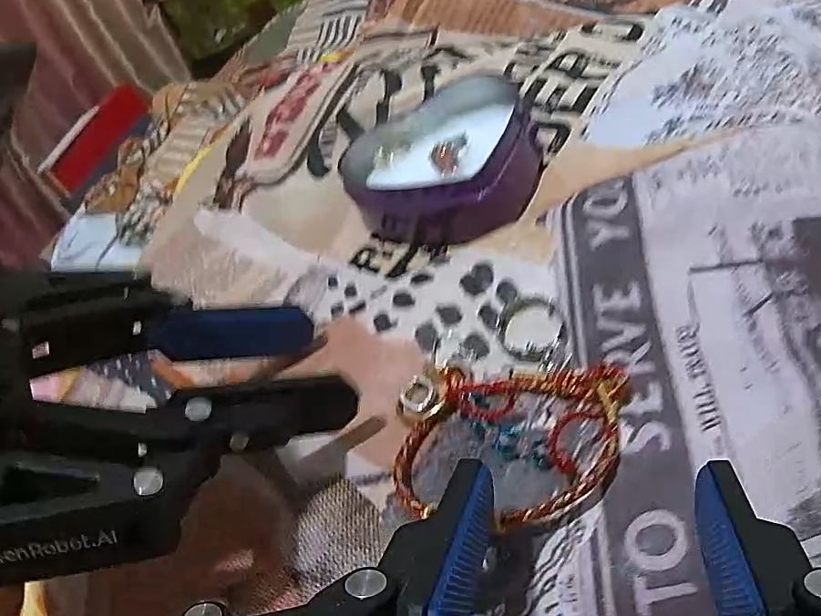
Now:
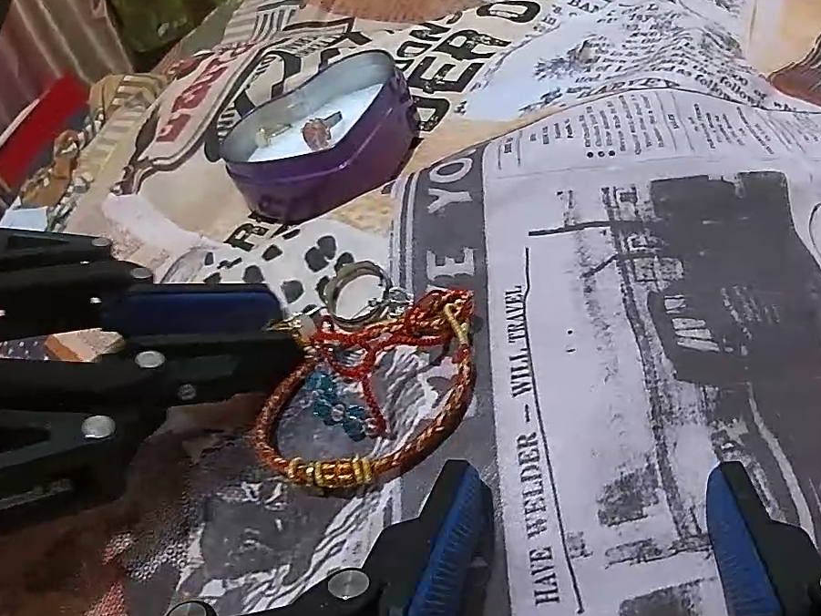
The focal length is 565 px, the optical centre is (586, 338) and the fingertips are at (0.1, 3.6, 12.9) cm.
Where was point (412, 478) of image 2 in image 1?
[614, 511]
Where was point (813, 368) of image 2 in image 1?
out of view
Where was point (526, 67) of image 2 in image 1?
[642, 92]
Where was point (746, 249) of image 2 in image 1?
out of view
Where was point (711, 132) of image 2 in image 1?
out of view
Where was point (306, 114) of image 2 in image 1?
[425, 136]
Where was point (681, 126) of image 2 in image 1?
[811, 163]
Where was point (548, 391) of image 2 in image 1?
[734, 425]
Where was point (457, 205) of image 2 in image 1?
[618, 240]
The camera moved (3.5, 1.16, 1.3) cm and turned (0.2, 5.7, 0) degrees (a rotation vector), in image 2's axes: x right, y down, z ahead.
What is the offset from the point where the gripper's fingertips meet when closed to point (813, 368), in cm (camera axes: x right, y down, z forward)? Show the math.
Match in image 1: out of view, so can't triangulate
Estimated depth ≈ 16.0 cm
Right of the camera ≈ 6.8 cm
Down from the camera ≈ 0.9 cm
Offset = (right, down, depth) - fingertips = (6.8, 0.9, 16.0) - (0.1, 3.6, 12.9) = (6.7, -2.7, 3.1) cm
If I closed now, would that point be between the fingertips? no
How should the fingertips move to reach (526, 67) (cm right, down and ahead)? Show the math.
Match in image 1: (642, 92)
Lens distortion: too large to triangulate
Estimated depth ≈ 28.1 cm
Right of the camera ≈ -3.3 cm
Down from the camera ≈ -14.7 cm
Offset = (right, down, depth) - fingertips = (-3.3, -14.7, 28.1) - (0.1, 3.6, 12.9) = (-3.4, -18.3, 15.2) cm
If I closed now, would that point be between the fingertips? no
